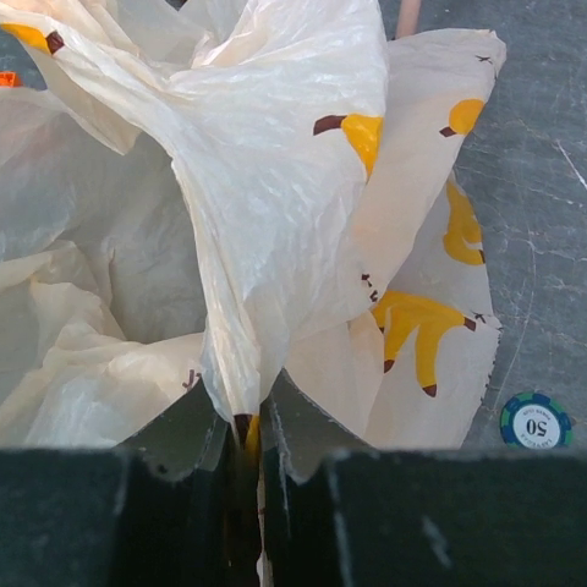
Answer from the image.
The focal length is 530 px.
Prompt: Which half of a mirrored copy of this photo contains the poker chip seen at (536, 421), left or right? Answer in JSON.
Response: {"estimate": "left"}

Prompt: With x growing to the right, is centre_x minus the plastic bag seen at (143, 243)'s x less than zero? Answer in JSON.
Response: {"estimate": "no"}

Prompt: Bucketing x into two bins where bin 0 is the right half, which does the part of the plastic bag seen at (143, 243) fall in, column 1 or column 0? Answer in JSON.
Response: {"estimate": "column 1"}

